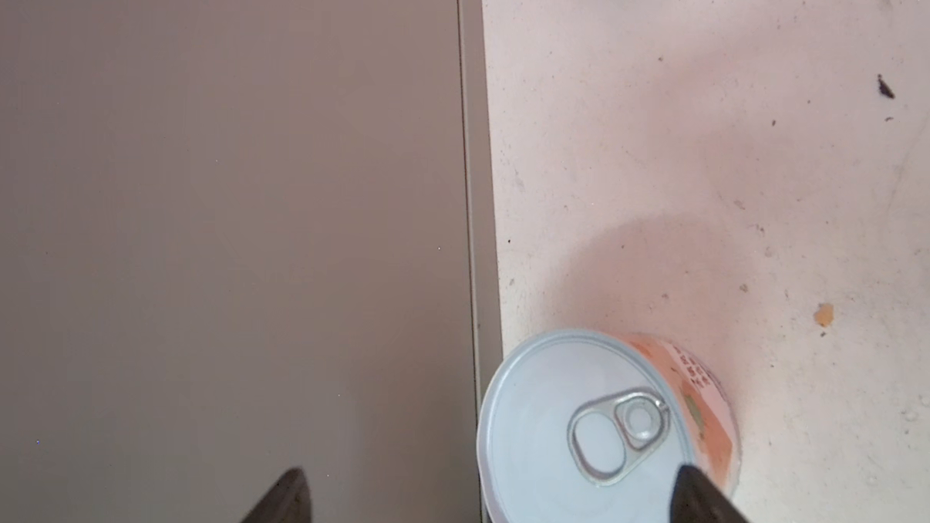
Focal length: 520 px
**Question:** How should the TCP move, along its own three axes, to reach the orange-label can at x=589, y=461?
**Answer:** right: 0.035 m, down: 0.054 m and forward: 0.049 m

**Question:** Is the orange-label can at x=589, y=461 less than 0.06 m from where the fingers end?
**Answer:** nope

